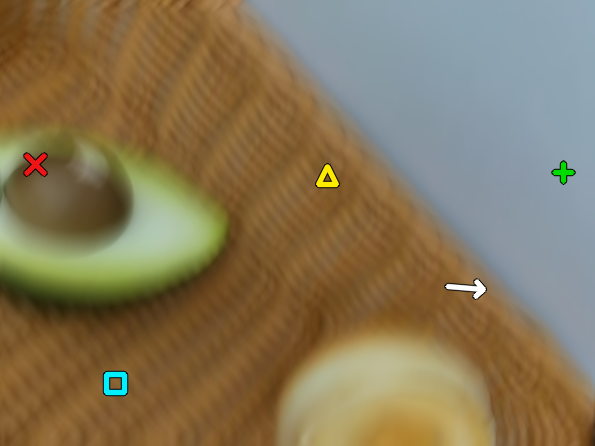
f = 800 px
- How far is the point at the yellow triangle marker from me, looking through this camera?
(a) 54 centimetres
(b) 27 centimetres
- b
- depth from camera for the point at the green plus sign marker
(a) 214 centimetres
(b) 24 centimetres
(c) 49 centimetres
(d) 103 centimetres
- b
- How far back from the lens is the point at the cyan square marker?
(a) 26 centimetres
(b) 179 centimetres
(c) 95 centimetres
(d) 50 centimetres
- a
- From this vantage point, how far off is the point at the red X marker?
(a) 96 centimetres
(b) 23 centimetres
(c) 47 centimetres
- b
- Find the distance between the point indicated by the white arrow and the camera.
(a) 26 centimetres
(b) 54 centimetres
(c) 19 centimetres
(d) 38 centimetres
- a
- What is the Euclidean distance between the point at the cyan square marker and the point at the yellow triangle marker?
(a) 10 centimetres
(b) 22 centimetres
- a
